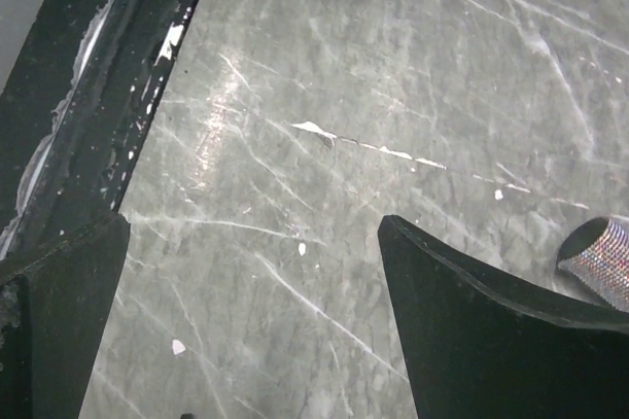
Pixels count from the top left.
Is the glittery strip on the left or right of the gripper as seen in the photo? Right
If the hand keeps moving straight where it points, how far until the fingertips are level with the glittery strip? 45 millimeters
